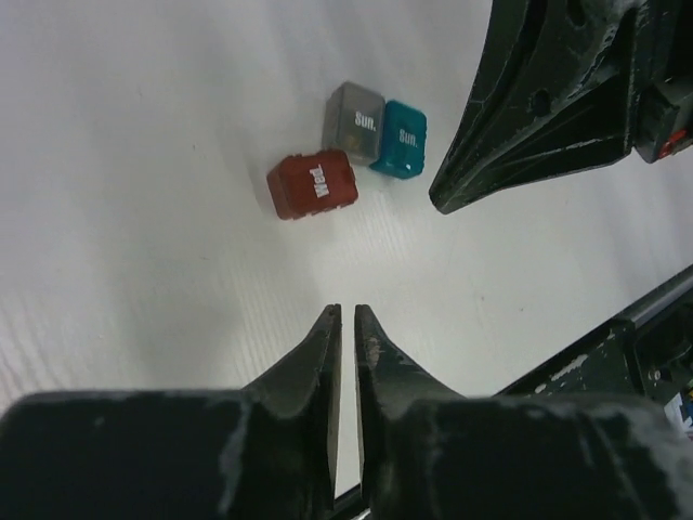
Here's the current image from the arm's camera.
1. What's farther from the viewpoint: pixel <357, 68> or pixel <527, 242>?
pixel <527, 242>
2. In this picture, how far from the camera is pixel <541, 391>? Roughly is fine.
about 304 millimeters
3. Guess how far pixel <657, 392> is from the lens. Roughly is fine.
about 364 millimeters
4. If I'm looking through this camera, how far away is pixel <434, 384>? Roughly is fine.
about 83 millimeters
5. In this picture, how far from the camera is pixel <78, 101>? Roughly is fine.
about 177 millimeters
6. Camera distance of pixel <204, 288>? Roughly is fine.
about 196 millimeters
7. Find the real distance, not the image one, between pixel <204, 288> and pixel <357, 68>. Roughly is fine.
about 156 millimeters
